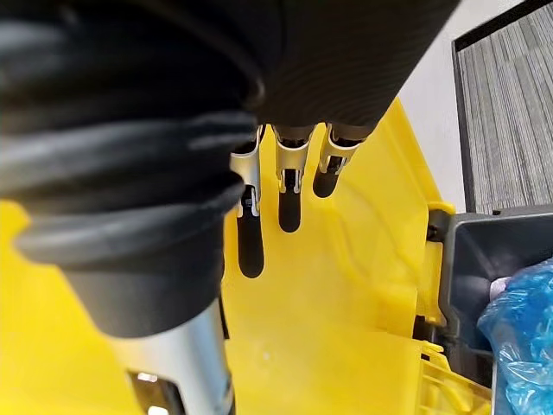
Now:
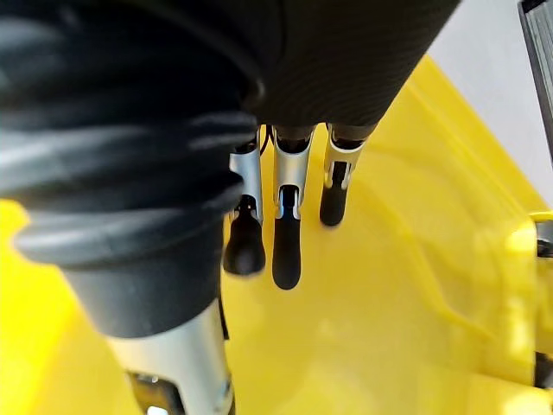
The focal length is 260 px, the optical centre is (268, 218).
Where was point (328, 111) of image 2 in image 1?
on the gripper
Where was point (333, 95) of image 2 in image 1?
on the gripper
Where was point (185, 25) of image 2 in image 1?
on the gripper
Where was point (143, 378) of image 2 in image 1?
on the gripper
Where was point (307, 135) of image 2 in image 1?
on the gripper
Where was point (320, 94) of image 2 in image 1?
on the gripper
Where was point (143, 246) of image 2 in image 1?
on the gripper
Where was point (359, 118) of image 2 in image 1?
on the gripper
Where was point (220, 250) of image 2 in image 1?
on the gripper
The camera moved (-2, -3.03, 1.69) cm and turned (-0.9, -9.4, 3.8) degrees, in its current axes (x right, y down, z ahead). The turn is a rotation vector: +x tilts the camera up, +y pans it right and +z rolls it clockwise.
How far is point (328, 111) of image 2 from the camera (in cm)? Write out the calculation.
Same point in image 1: it moves with the camera, so can't triangulate
Estimated depth ≈ 8.0 cm
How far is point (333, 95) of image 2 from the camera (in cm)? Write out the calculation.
Same point in image 1: it moves with the camera, so can't triangulate
Estimated depth ≈ 7.3 cm
